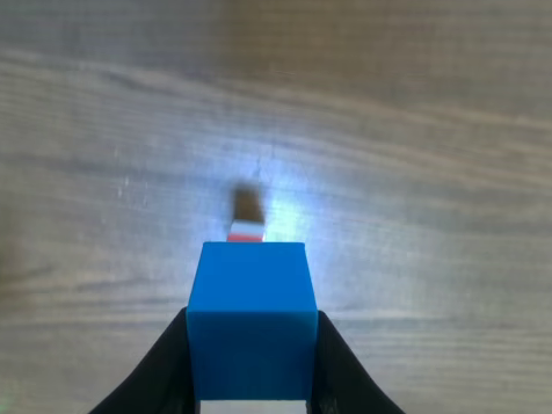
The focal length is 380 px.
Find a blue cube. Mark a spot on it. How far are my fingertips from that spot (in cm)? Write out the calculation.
Where the fingertips would meet: pixel (257, 326), depth ≈ 9.9 cm
Blue cube: pixel (252, 310), depth ≈ 7.4 cm
Forward = object depth - fingertip depth = 7.4 - 9.9 = -2.5 cm
Right of the fingertips ≈ -0.1 cm
Down from the fingertips ≈ -1.1 cm
Straight-line distance = √(forward² + right² + down²) = √((-2.5)² + (-0.1)² + (-1.1)²) = 2.7 cm
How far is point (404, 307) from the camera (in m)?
0.314
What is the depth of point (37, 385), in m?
0.345
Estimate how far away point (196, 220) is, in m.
0.300
